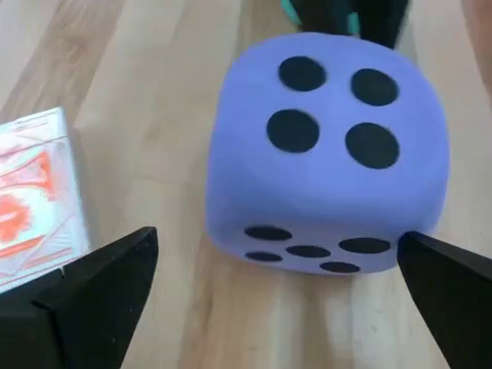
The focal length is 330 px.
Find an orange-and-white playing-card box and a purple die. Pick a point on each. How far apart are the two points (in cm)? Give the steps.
Orange-and-white playing-card box: at (5, 224), depth ~ 15.1 cm
Purple die: at (328, 173), depth ~ 9.9 cm
Gap in the image plane ~ 13.6 cm
Depth gap = 15.1 - 9.9 = 5.2 cm
Distance = sqrt(gap in the image plane**2 + depth gap**2) = sqrt(13.6**2 + 5.2**2) = 14.6 cm
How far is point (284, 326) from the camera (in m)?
0.154
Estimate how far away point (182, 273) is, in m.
0.163
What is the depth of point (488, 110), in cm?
21.9
